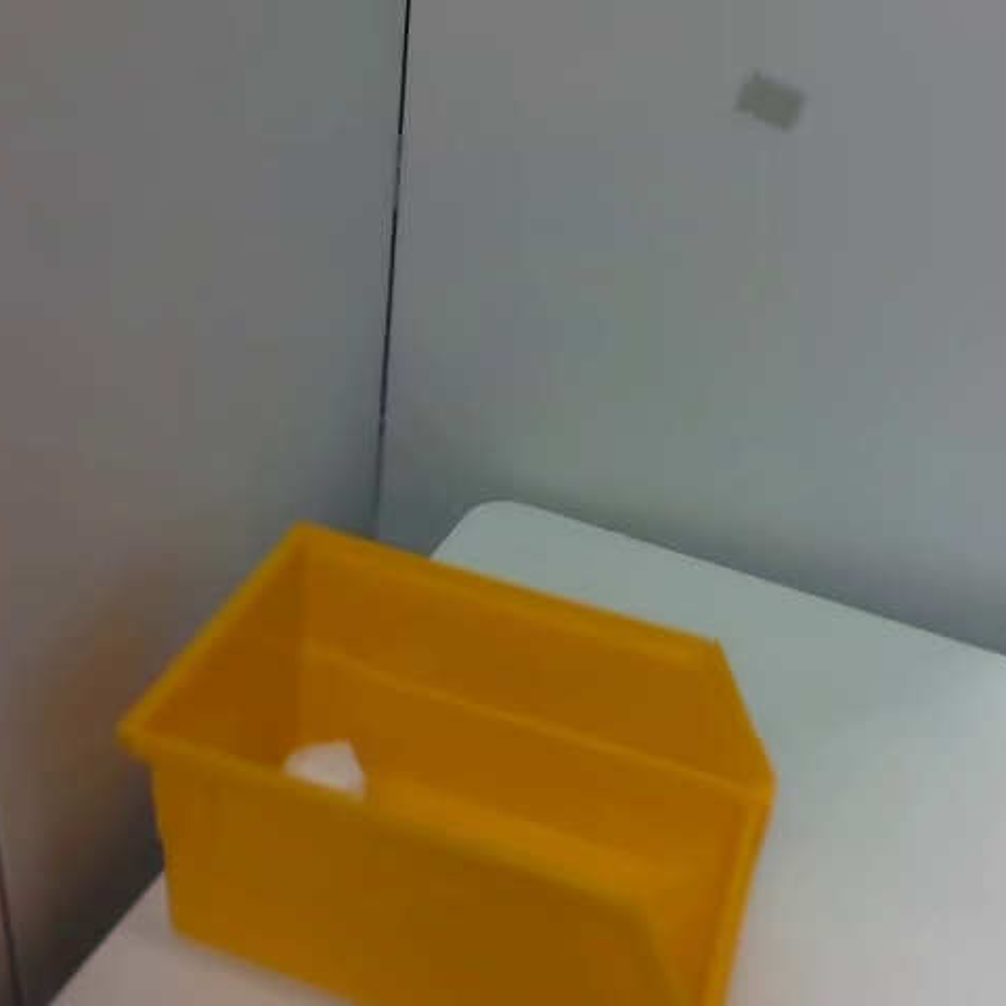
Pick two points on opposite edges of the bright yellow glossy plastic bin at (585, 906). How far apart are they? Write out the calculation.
Physical size ≈ 23.1 cm
Opposite edges: (137, 706), (746, 884)
Apparent size = √((746 − 137)² + (884 − 706)²) = 634 px
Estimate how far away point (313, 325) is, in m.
0.653
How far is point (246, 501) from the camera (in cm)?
62.1
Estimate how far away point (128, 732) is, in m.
0.431
